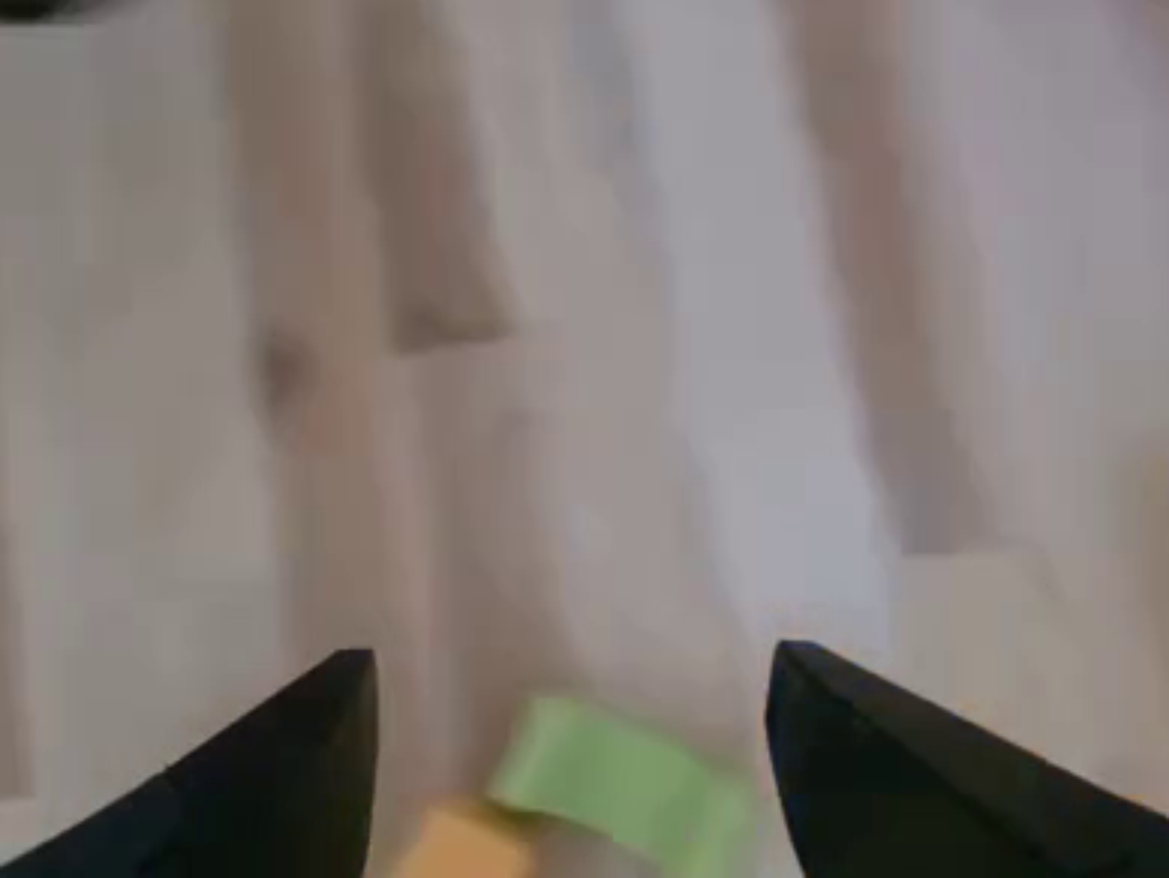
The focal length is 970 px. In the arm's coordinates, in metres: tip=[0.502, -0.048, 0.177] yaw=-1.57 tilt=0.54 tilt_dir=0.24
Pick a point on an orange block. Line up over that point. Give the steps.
Orange block: at (464, 867)
Going straight down, the gripper lands at: (606, 686)
Gap right in the picture ≈ -0.037 m
Gap up in the picture ≈ -0.046 m
Picture right, in the arm's axes = (cos(yaw), sin(yaw)) = (cos(-1.57), sin(-1.57)) = (0.001, -1.000)
Picture up, in the arm's axes = (-sin(yaw), cos(yaw)) = (1.000, 0.001)
Move = gap right × picture right + gap up × picture up = -0.037 × (0.001, -1.000) + (-0.046) × (1.000, 0.001) = (-0.046, 0.037) m
Target = tip + move = (0.502, -0.048) + (-0.046, 0.037) = (0.456, -0.011) m
Distance to move = √((-0.046)² + 0.037²) = 0.059 m
Already lined up (within 0.02 m)? 0.059 ≥ 0.02, so no
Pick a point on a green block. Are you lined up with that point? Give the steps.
Green block: at (599, 774)
Going straight down, the gripper lands at: (606, 686)
Gap right in the picture ≈ -0.002 m
Gap up in the picture ≈ -0.024 m
Picture right, in the arm's axes = (cos(yaw), sin(yaw)) = (cos(-1.57), sin(-1.57)) = (0.001, -1.000)
Picture up, in the arm's axes = (-sin(yaw), cos(yaw)) = (1.000, 0.001)
Move = gap right × picture right + gap up × picture up = -0.002 × (0.001, -1.000) + (-0.024) × (1.000, 0.001) = (-0.024, 0.002) m
Target = tip + move = (0.502, -0.048) + (-0.024, 0.002) = (0.478, -0.046) m
Distance to move = √((-0.024)² + 0.002²) = 0.024 m
Lined up (within 0.02 m)? 0.024 ≥ 0.02, so no
